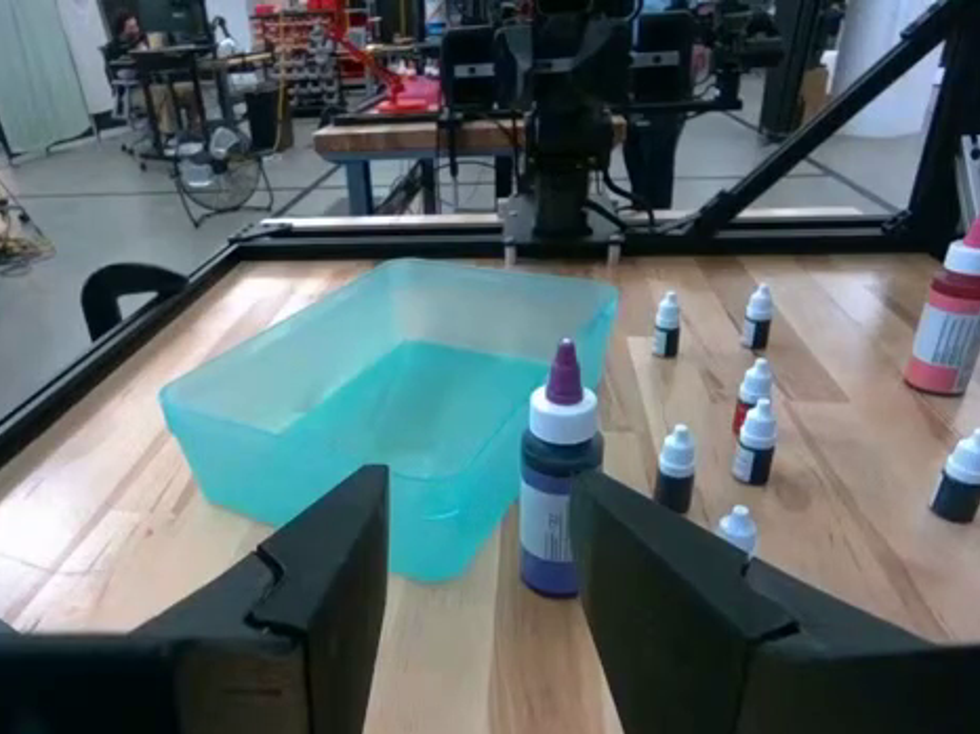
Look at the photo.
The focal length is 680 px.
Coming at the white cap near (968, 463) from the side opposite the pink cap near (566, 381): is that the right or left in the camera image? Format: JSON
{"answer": "right"}
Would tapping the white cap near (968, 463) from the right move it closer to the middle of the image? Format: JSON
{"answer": "yes"}
